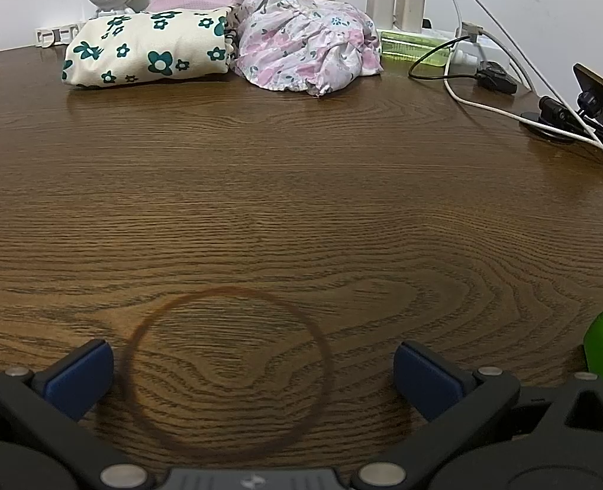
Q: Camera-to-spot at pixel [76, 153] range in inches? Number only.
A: 11.0
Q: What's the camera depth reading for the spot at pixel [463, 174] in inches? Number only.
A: 11.4
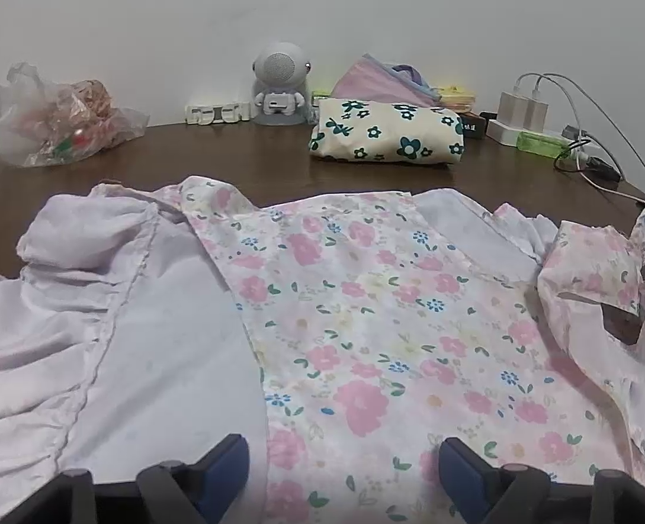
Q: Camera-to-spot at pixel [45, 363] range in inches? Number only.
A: 7.1
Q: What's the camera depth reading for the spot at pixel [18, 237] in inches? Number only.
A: 12.9
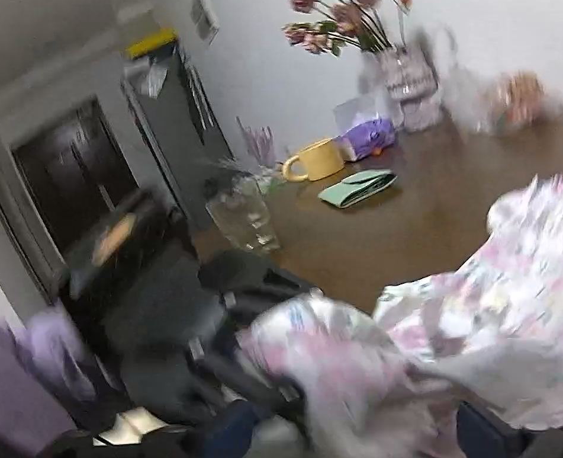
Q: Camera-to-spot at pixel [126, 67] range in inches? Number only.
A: 132.7
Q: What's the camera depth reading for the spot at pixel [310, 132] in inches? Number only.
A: 80.7
